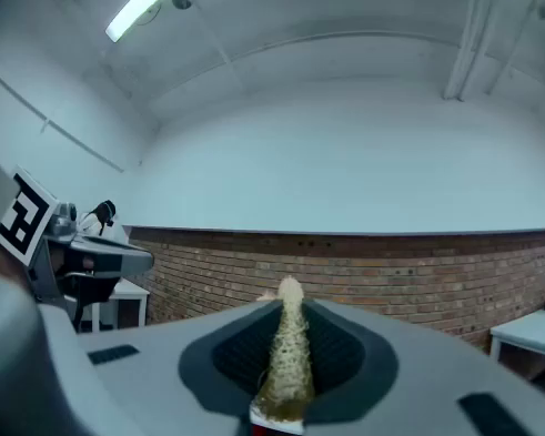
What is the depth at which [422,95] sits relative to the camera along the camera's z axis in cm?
98.5

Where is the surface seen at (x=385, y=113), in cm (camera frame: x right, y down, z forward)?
(91.2, -87.4, 106.1)

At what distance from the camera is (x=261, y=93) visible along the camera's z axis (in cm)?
165.8

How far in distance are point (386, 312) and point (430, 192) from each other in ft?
2.640

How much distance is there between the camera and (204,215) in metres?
1.321

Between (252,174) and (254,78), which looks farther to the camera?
(254,78)

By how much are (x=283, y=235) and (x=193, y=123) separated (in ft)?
6.141

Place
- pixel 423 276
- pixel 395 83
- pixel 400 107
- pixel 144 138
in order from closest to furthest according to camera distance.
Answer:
pixel 423 276, pixel 400 107, pixel 395 83, pixel 144 138

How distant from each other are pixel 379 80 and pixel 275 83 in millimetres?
1106

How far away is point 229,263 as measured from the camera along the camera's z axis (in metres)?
1.265

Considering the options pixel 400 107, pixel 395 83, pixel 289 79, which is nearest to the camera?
pixel 400 107

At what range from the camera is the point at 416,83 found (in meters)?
1.043

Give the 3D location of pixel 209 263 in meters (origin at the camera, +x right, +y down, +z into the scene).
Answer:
(-0.519, 0.368, 1.328)

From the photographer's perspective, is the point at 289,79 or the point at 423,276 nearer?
the point at 423,276

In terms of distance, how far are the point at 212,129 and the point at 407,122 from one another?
1.897 m

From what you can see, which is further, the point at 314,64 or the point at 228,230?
the point at 314,64

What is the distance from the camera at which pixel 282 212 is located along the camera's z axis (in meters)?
1.092

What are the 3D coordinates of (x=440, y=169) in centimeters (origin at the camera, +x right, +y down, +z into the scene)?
(113.1, -33.9, 79.2)

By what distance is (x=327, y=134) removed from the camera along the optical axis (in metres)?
1.173

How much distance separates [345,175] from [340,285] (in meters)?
0.713

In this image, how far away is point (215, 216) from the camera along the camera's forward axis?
1275 mm

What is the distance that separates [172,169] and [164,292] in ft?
4.162

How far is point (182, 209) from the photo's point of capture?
4.736 feet
